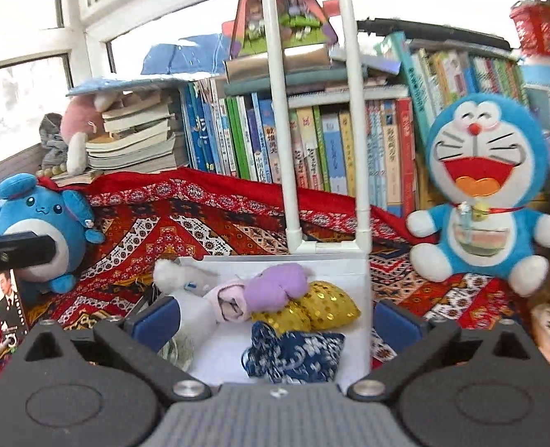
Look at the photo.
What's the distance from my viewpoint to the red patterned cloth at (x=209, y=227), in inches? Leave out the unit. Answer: 20
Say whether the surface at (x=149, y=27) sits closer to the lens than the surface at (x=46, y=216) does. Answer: No.
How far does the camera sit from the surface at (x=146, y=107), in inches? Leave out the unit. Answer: 18
